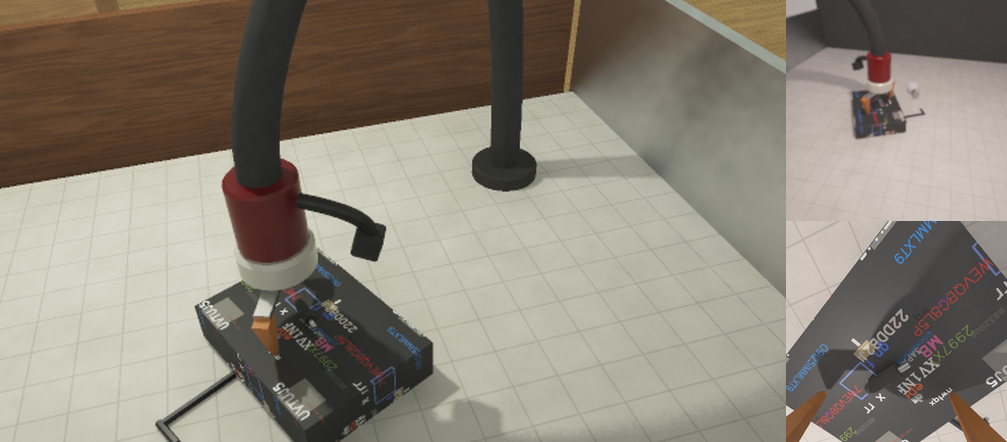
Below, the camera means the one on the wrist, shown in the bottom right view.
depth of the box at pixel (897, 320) I'd estimate 10.4 cm.
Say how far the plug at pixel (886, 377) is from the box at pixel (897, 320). Close to 4.5 cm.
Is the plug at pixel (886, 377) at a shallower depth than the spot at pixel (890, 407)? yes
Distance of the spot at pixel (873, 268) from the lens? The camera is 9.4 cm from the spot at pixel (873, 268).
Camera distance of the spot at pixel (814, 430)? 20.6 cm or so.
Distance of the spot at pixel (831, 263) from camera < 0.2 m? yes
